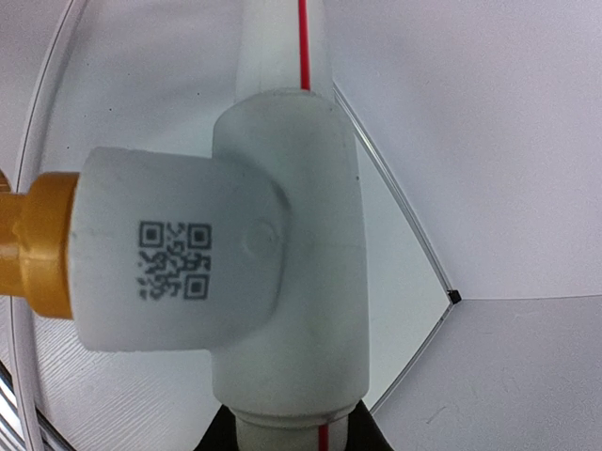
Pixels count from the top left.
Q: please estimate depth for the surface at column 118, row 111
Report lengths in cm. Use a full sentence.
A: From where the picture was taken, the surface at column 118, row 111 is about 40.9 centimetres away.
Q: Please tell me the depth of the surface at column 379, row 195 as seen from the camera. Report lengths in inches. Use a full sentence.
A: Measured from the camera, the surface at column 379, row 195 is 24.4 inches away.
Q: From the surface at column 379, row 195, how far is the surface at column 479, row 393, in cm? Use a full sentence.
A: The vector from the surface at column 379, row 195 to the surface at column 479, row 393 has a length of 41.6 centimetres.
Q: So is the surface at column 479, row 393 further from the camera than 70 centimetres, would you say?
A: no
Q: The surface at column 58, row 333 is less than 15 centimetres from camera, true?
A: no
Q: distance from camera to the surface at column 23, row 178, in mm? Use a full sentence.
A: From where the picture was taken, the surface at column 23, row 178 is about 330 millimetres away.
